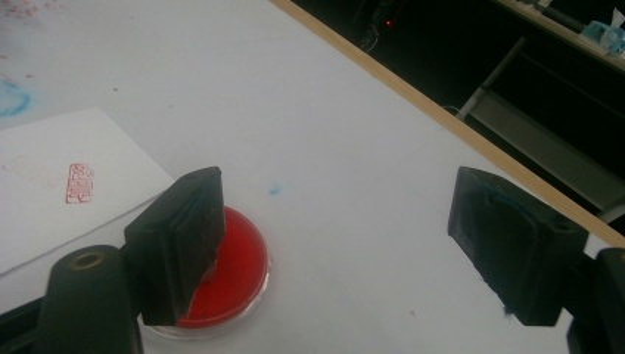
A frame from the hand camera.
Distance from the spot at pixel (398, 108) to the paper at (44, 199)? Answer: Around 36.3 centimetres.
Distance from the spot at pixel (341, 126) to the spot at pixel (310, 117)? Answer: Around 3.4 centimetres.
Distance from the spot at pixel (336, 43) to the spot at pixel (358, 115)? Answer: Around 22.5 centimetres.
Distance from the spot at pixel (325, 303) to the spot at pixel (58, 47)? Answer: Around 30.8 centimetres.
depth from camera for the paper at (44, 199) Answer: Around 18.4 centimetres.
